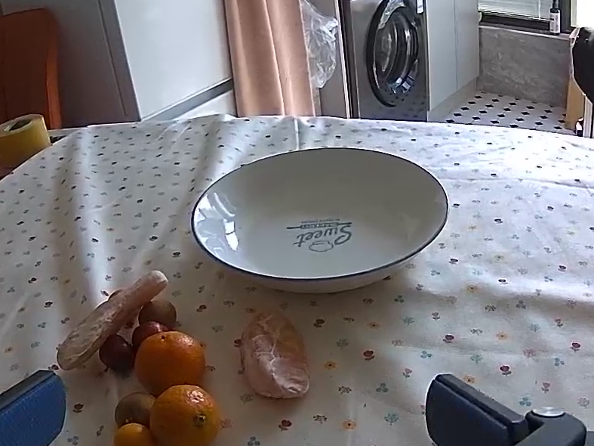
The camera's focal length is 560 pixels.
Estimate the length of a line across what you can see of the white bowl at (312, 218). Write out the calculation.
Real size: about 19.8 cm
Edges: (192, 220), (444, 220)
Apparent size = 444 - 192 = 252 px
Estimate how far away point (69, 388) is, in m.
0.363
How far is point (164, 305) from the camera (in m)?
0.394
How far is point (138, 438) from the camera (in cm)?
29.5
